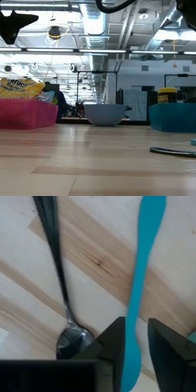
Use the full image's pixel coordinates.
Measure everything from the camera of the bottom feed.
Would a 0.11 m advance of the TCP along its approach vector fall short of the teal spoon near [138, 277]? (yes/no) no
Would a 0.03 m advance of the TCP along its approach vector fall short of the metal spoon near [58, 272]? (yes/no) yes
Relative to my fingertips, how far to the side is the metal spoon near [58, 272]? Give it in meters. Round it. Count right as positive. -0.06
